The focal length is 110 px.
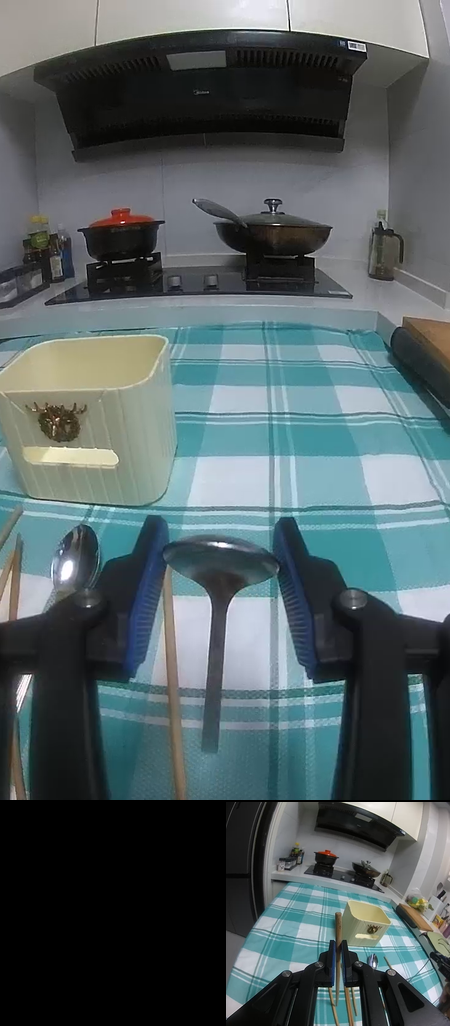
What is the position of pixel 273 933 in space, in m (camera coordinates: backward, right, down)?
(-0.316, -0.225, 0.066)

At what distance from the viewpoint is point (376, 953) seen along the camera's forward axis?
0.375m

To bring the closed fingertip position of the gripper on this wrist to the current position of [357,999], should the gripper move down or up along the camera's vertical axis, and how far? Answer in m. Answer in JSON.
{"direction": "down", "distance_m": 0.190}

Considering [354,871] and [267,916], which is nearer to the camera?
[267,916]

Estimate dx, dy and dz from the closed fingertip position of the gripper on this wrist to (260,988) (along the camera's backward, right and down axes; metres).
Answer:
(-0.030, -0.188, 0.145)

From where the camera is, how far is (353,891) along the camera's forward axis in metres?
0.799

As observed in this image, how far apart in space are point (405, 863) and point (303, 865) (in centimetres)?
115.1

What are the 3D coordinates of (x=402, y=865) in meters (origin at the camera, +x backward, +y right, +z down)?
(-0.998, 0.758, -0.577)

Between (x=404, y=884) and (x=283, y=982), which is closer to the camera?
(x=283, y=982)

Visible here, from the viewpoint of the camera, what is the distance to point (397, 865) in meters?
1.086

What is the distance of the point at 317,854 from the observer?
33.11 inches

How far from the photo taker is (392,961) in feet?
1.171

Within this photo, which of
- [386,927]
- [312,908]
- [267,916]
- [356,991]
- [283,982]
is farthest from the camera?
[312,908]

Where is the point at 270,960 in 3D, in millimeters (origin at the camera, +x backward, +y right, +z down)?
(-236, -191, 131)

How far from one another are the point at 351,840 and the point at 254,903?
120.5 cm

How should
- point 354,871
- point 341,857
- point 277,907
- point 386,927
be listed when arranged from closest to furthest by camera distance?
point 386,927 → point 277,907 → point 341,857 → point 354,871

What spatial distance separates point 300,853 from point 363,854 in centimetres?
74.3

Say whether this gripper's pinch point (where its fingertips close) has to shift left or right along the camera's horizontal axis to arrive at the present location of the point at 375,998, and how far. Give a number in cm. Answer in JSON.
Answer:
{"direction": "right", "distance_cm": 2.1}

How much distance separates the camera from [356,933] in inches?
13.41

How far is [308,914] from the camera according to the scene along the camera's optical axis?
45.9 centimetres

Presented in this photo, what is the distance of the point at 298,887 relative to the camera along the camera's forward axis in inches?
25.84

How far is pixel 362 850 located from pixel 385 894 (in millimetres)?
651

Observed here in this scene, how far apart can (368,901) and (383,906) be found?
0.138m

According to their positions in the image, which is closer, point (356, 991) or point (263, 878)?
point (356, 991)

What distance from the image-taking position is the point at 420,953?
0.426m

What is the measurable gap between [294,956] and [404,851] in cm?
144.3

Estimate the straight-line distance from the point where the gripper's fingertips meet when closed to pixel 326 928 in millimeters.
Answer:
292
